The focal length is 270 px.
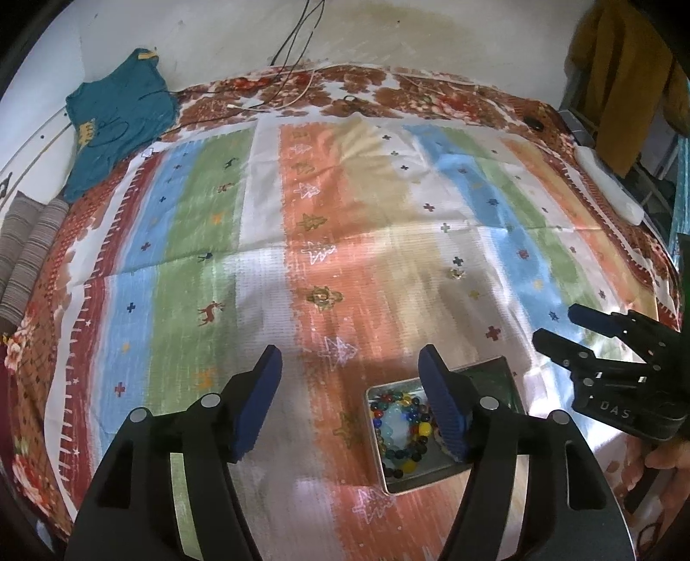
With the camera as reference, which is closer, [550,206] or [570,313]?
[570,313]

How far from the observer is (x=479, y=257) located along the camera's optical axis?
358 mm

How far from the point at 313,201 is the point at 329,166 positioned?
4.13 inches

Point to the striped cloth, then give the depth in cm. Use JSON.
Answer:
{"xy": [268, 268], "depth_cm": 31.9}

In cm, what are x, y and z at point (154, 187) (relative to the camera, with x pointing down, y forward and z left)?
(-19.7, 40.4, 39.7)

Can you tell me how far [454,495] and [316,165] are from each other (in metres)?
0.53

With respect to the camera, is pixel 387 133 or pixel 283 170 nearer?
pixel 283 170

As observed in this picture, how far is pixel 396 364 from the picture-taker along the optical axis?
0.903 feet

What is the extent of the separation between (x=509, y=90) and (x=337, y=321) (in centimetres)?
126.9

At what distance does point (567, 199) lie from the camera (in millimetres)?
530

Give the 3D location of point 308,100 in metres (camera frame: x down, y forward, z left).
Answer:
(-0.528, 0.623, 0.118)

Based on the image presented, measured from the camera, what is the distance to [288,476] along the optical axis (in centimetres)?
19.2

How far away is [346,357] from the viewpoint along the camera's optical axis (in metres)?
0.27

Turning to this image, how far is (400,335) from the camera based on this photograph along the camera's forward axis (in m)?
0.29

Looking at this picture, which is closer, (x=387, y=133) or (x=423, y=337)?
(x=423, y=337)

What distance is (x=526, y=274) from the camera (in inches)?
14.05

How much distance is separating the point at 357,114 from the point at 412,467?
730 mm

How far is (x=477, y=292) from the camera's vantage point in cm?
32.8

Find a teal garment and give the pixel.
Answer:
(117, 121)
